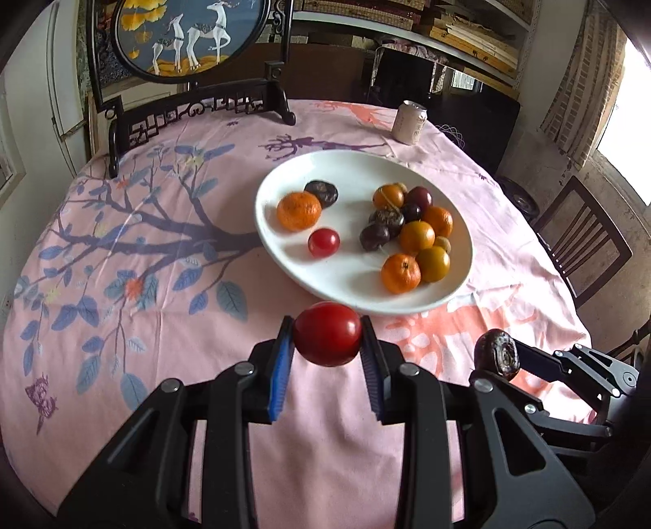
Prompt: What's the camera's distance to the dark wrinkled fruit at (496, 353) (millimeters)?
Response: 120

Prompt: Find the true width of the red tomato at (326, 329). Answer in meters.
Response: 0.030

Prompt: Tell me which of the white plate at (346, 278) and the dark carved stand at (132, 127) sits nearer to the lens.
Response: white plate

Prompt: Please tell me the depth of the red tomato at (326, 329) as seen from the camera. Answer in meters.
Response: 0.102

